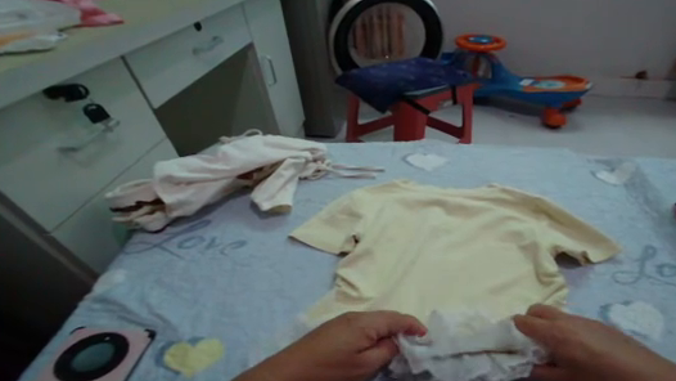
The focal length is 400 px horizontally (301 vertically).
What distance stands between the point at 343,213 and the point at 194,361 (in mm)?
283

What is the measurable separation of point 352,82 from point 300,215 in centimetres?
79.8

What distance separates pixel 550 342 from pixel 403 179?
0.41m

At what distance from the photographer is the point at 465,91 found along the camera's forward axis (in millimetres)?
1286

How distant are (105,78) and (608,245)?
73.1cm

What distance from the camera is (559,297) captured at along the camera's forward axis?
1.311 feet

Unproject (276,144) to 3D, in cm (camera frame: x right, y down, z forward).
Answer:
(-9.1, -9.4, 65.6)

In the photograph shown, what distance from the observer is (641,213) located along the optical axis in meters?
0.53

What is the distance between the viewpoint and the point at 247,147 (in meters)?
0.62

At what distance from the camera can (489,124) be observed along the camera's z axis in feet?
5.93

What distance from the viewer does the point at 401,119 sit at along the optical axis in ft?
3.77

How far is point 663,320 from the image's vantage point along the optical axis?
37.5 cm

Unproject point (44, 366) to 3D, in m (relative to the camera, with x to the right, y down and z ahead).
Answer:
(-0.267, 0.218, 0.417)

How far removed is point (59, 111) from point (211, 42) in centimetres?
43.5

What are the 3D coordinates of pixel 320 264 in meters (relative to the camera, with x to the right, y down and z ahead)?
(-0.019, 0.121, 0.497)

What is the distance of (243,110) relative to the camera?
1322 mm

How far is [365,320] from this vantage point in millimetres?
318

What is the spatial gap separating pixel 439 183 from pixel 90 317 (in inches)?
19.26
